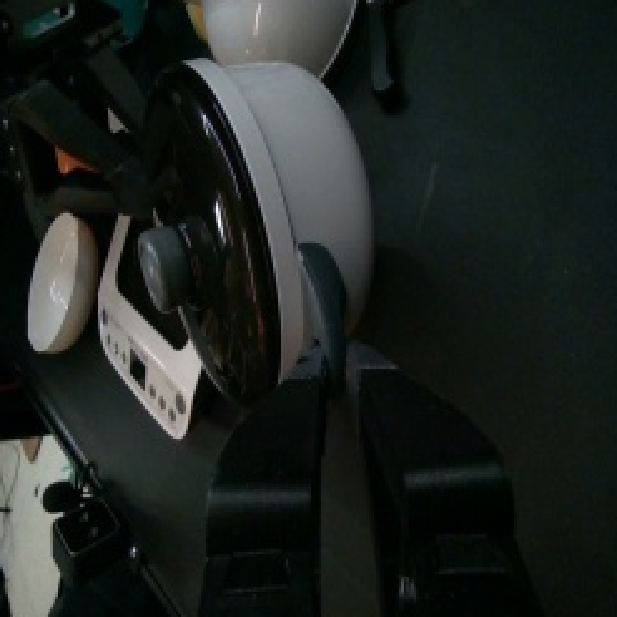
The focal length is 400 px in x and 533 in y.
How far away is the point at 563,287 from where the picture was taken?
0.192 m

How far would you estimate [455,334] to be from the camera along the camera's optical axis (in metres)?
0.219

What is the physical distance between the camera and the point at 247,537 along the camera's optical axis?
7.0 cm

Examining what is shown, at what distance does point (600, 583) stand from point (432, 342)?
11.0 centimetres

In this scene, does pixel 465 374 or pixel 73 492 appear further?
pixel 73 492

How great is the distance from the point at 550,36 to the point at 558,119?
3.7cm

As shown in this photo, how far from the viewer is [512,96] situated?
0.218 metres

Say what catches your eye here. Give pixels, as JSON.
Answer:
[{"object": "dark lid", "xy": [229, 219]}]

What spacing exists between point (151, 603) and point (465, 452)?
0.365m

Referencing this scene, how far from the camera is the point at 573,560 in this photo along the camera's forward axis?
0.175 metres

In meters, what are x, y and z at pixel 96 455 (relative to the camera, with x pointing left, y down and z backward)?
(0.229, 0.119, -0.424)

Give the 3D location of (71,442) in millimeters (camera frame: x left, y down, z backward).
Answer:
(278, 118, -459)

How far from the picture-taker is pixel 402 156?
25.2 centimetres

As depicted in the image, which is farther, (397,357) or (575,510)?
(397,357)

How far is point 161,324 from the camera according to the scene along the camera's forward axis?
32.6cm

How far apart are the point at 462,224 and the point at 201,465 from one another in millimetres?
243

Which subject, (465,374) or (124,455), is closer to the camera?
(465,374)

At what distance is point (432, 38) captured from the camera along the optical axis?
0.251 metres
